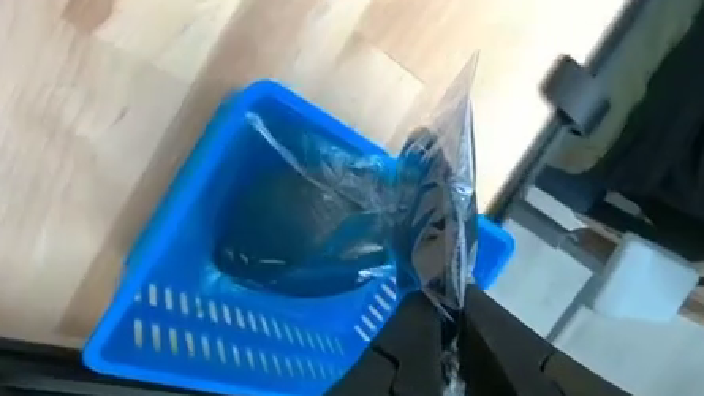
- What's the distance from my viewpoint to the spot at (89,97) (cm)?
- 19.7 centimetres.
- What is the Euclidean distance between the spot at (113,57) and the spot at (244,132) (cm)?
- 5.3 centimetres.
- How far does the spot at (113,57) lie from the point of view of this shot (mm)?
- 195 millimetres.
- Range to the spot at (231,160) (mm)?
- 224 millimetres.
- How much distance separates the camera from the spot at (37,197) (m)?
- 0.204 metres.
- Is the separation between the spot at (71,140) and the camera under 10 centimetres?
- No.
